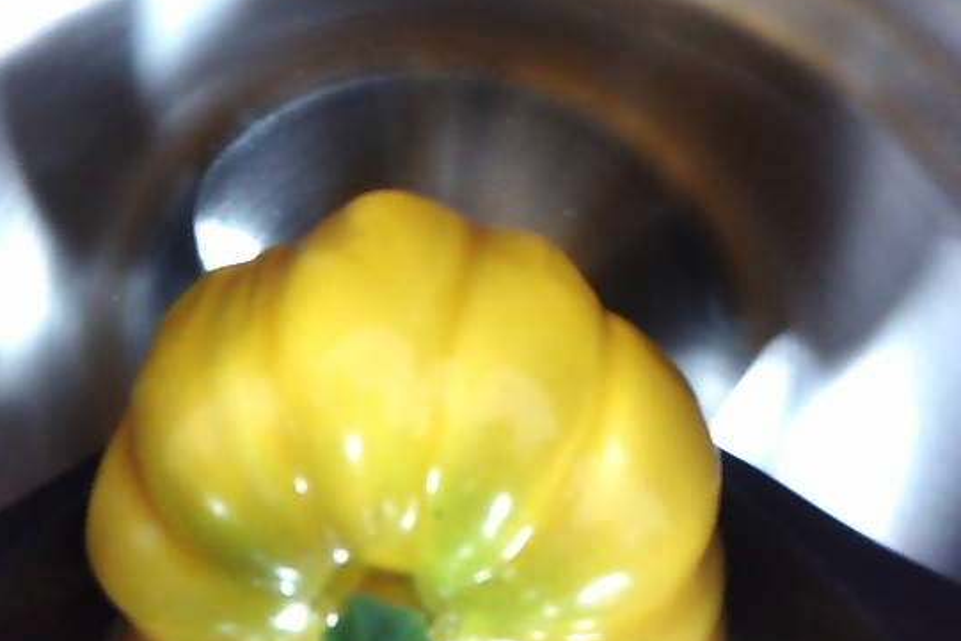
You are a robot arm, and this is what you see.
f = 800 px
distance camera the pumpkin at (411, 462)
approximately 7.4 cm
